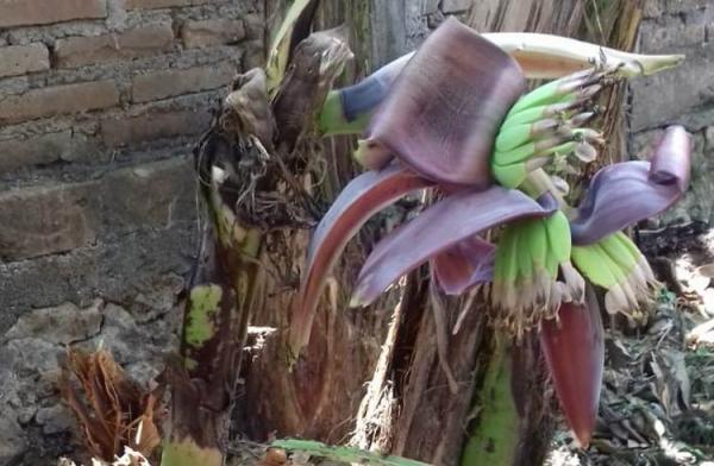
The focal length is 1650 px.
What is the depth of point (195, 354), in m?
2.374
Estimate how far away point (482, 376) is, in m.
2.703
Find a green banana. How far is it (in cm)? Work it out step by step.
Position in the image: (547, 93)
Edges: (506, 115), (589, 73)
Size in pixels = sqrt((589 - 506)^2 + (115 - 73)^2) = 93 px
Physical size: about 11.8 cm
Distance from the camera = focal length * physical size / size in pixels = 1650 * 11.8 / 93 = 209.4 cm
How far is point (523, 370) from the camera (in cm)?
262.4
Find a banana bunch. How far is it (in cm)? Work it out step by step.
Position in the image: (533, 272)
Edges: (517, 334), (556, 212)
Size in pixels = sqrt((556 - 517)^2 + (334 - 212)^2) = 128 px
Physical size: about 16.2 cm
Distance from the camera = focal length * physical size / size in pixels = 1650 * 16.2 / 128 = 208.8 cm
